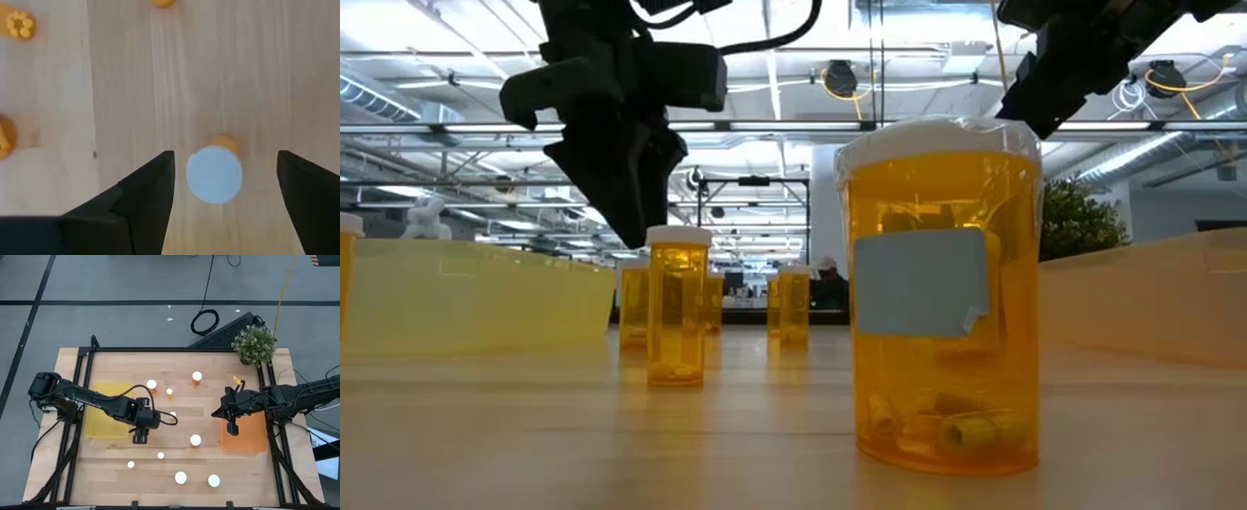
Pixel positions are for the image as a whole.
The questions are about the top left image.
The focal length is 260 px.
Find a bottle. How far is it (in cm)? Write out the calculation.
Position in the image: (215, 175)
Edges: (187, 169), (241, 169)
Apparent span = 241 - 187 = 54 px
Physical span ≈ 2.5 cm
Distance = focal length × physical span / apparent span = 260 × 2.5 / 54 = 12.0 cm
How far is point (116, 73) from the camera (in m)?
0.185
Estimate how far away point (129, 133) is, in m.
0.187
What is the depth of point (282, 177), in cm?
10.1
